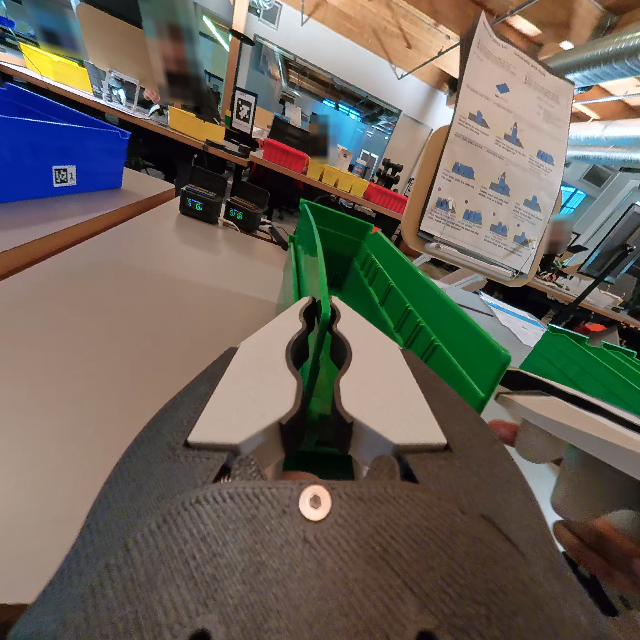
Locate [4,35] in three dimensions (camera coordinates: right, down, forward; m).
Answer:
(-1.945, -1.754, 1.653)

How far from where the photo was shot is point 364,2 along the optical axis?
187.35 inches

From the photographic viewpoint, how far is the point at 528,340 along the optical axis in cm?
72.1

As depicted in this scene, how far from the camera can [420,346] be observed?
0.203 meters

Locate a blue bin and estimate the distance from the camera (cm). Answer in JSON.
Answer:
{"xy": [52, 156], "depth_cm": 38.0}

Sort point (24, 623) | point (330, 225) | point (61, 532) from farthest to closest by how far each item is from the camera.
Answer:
point (330, 225), point (61, 532), point (24, 623)

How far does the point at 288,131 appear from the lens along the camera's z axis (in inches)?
97.52

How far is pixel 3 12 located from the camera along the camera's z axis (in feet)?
12.180

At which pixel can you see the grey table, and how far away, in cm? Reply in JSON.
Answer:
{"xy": [121, 311], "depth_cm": 28.2}

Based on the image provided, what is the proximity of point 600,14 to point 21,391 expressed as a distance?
603.4 cm

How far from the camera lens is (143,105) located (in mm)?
1654

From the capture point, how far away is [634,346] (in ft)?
10.116

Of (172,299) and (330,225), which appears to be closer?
(172,299)

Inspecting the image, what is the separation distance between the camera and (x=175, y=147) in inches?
62.56

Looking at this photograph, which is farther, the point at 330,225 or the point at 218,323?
the point at 330,225

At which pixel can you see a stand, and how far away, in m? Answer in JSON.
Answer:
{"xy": [427, 179], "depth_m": 0.509}

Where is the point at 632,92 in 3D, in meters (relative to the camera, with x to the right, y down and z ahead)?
(4.559, -3.315, 3.913)

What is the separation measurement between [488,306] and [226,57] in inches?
264.01

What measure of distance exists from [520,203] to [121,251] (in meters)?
0.723

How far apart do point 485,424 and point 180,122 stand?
6.711ft
